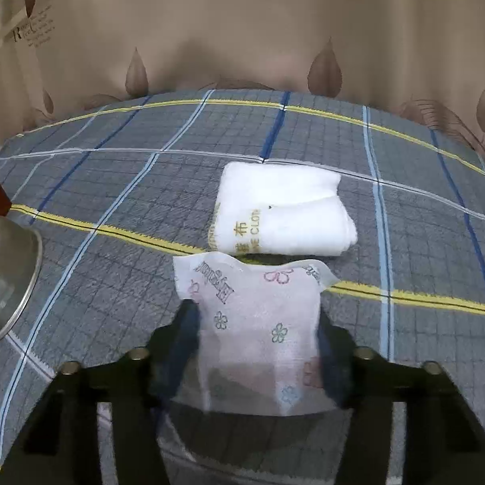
Question: ok so the flower-printed white pack and the folded white towel, which one is further away from the camera in this shot
Answer: the folded white towel

Question: Give your best guess for how wide the folded white towel is.
Answer: 76 millimeters

Question: Give me the range from the camera to the beige leaf-print curtain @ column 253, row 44.
Answer: 245 millimeters

